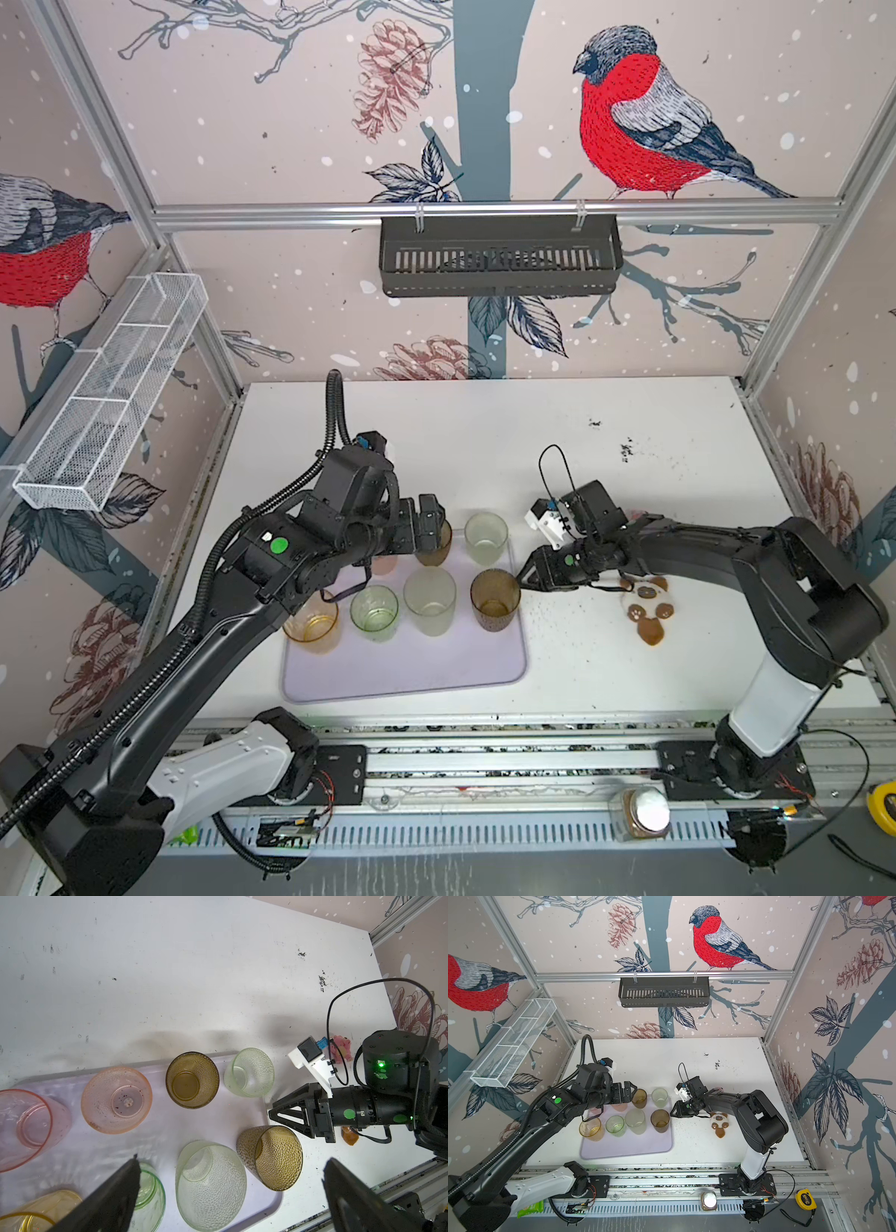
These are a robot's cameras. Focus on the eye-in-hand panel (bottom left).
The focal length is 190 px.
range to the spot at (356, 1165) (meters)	0.417
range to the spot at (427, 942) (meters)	0.542
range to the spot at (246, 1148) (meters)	0.279
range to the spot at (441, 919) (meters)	0.509
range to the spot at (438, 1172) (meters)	0.494
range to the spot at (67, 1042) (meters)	0.296
